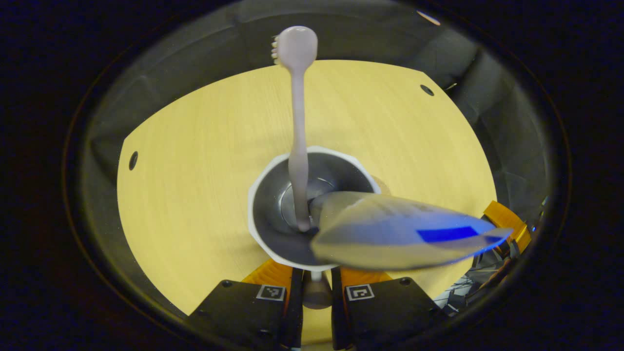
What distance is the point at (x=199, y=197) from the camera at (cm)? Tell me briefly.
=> The depth is 22.9 cm.
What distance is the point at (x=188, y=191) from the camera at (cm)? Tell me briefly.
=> The depth is 23.0 cm.
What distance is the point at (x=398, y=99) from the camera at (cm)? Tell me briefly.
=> The depth is 31.9 cm.
